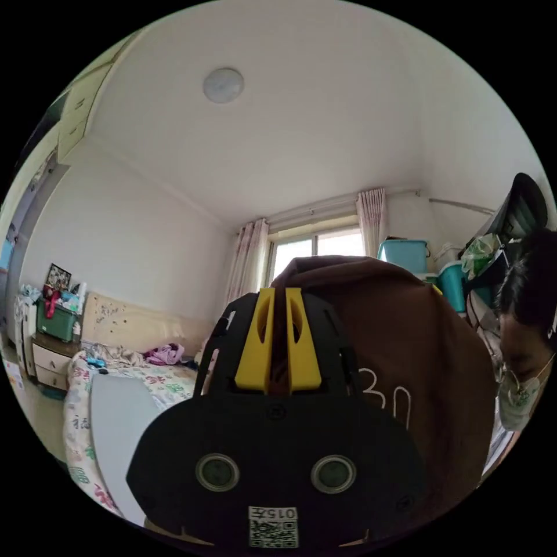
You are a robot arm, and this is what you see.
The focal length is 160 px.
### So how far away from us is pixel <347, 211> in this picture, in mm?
It's 2243mm away.

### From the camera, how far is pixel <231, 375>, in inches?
About 2.4in from the camera.

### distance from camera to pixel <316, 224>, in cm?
Maybe 251.8cm.

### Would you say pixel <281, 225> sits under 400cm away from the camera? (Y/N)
Y.

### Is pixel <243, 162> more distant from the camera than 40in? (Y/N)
Y.

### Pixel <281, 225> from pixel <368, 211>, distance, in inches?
Straight line: 59.7in.

